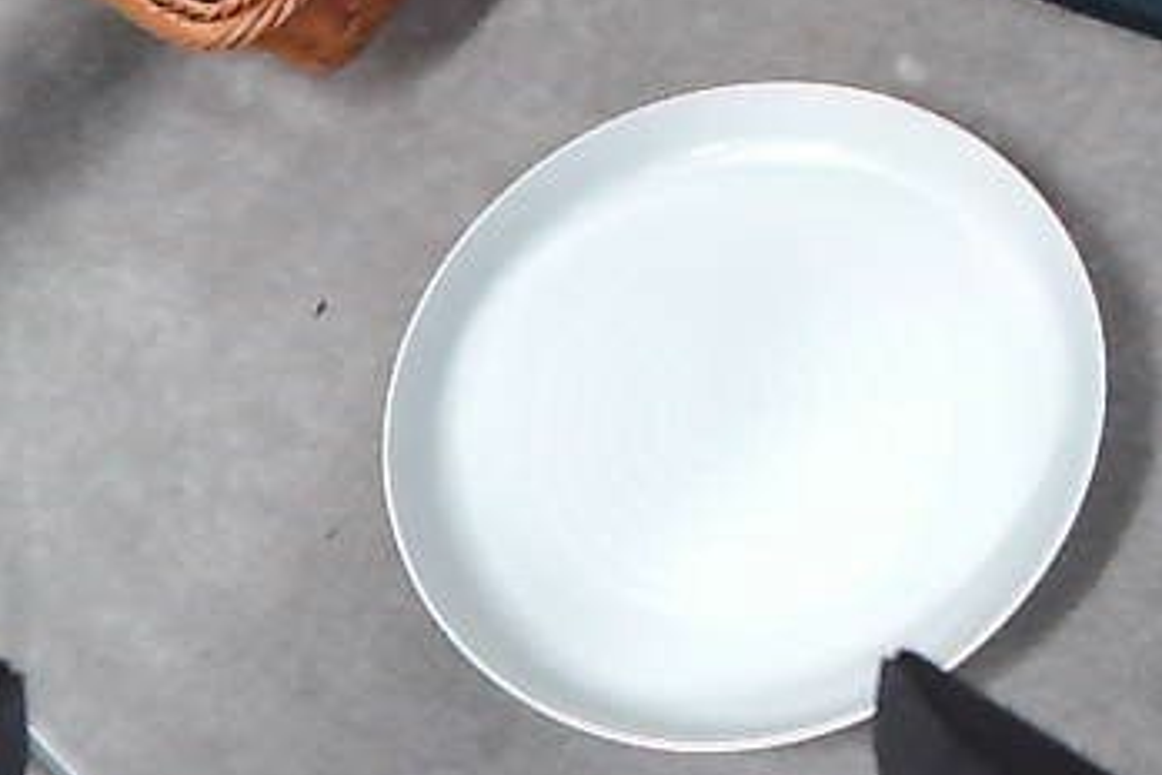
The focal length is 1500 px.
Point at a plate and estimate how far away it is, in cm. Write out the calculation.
Position in the image: (746, 399)
Edges: (425, 596), (1062, 232)
Apparent size = sqrt((1062 - 425)**2 + (596 - 232)**2) = 734 px
True size ~ 18.4 cm
Distance = focal length * true size / apparent size = 1500 * 18.4 / 734 = 37.6 cm
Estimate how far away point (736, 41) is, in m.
0.454
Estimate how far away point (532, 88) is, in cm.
48.0
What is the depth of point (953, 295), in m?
0.386
